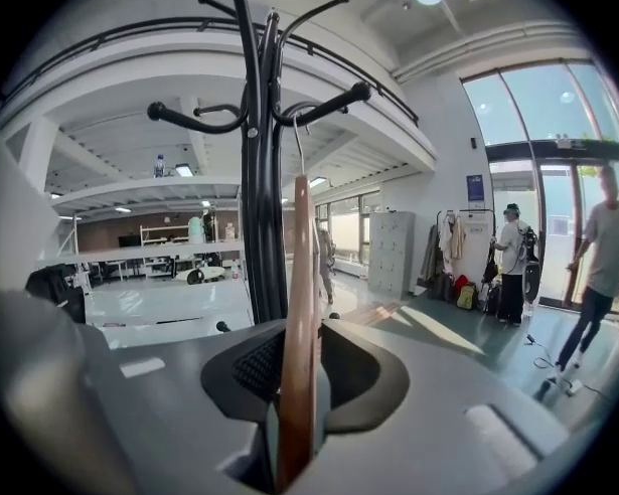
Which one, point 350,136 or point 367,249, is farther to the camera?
point 367,249

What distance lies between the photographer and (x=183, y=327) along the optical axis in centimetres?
110.1

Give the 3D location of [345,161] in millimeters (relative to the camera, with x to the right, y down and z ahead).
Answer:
(713, -1700, 2721)

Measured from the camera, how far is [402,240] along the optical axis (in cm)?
264.0

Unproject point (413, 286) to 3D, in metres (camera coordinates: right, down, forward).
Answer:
(2.264, 0.853, 2.894)

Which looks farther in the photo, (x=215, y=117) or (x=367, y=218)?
(x=367, y=218)

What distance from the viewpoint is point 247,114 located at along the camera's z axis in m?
0.147

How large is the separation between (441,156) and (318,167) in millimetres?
2407

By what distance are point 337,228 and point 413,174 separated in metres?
2.781

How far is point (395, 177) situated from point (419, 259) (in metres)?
1.823

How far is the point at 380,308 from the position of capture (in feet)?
7.496

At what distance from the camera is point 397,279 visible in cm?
279.5

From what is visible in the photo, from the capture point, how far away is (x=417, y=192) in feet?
8.598

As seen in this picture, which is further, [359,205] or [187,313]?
[359,205]

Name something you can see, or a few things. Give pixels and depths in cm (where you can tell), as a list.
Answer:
- coat rack [259,215]: 16.9 cm
- wooden hanger [299,265]

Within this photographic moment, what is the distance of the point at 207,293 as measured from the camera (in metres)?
1.093

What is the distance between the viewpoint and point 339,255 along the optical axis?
5025mm

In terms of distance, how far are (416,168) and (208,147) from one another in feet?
12.151
